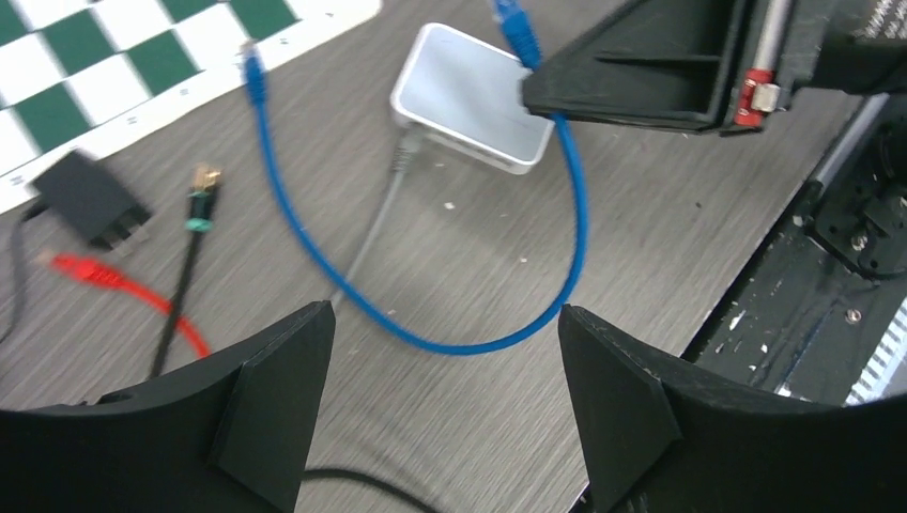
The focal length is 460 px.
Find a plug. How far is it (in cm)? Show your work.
Position in the image: (98, 208)
Endpoints: (71, 228), (117, 179)
Size in pixels = √((117 - 71)² + (228 - 179)²) = 67 px
Actual size ≈ 3.7 cm
Depth = focal length · actual size / size in pixels = 460 · 3.7 / 67 = 25.4 cm
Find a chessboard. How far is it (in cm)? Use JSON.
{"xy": [114, 63], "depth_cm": 29.6}
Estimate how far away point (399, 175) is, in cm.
30.3
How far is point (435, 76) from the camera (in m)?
0.301
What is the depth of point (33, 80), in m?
0.288
